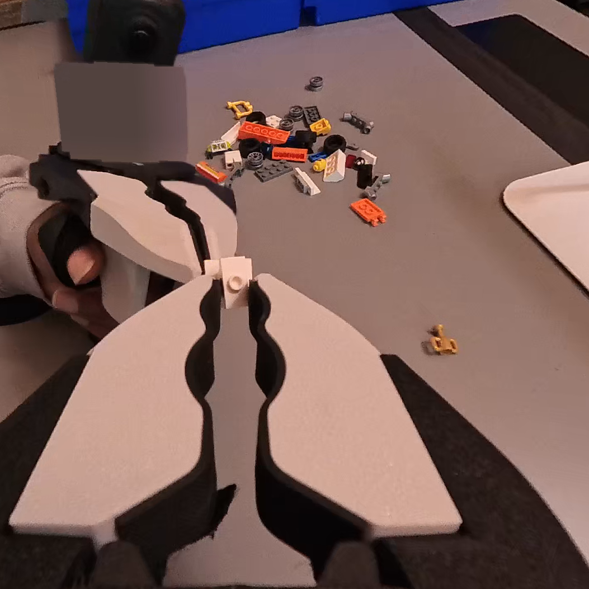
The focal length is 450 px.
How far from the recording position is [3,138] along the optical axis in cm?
45.5

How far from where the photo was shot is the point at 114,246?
0.160 m

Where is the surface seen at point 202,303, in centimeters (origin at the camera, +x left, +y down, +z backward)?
(2.4, 0.3, -11.1)

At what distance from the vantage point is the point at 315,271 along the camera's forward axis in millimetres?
349

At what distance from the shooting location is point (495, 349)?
31.1 centimetres

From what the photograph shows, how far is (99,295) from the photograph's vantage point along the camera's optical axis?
8.50 inches

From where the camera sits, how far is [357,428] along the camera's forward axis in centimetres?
8.0

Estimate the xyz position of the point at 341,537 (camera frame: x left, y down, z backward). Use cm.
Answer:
(-0.6, 3.6, -6.6)

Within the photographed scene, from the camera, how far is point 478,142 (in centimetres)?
45.3

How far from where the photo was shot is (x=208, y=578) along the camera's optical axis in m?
0.218

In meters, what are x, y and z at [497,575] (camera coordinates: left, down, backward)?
(-0.025, 0.036, -0.060)

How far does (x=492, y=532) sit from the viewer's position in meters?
0.066
